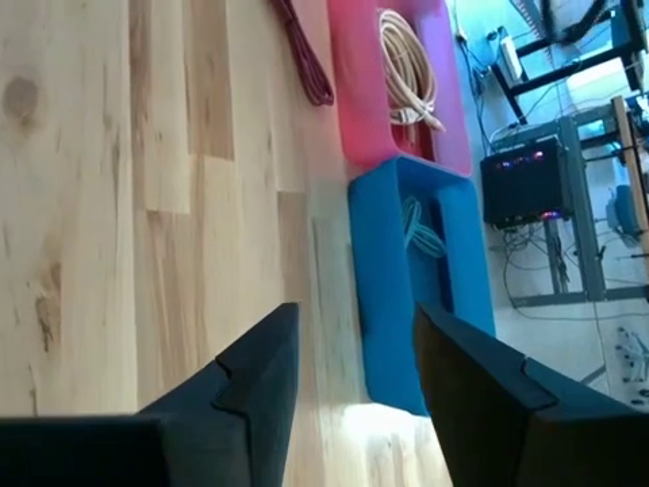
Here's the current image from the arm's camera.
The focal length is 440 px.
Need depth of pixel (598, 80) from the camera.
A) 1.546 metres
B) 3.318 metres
B
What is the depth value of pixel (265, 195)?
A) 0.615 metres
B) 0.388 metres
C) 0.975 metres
B
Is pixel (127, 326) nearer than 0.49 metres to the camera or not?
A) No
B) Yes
B
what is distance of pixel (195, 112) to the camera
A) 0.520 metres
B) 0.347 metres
B
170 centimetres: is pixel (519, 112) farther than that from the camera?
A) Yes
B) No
A
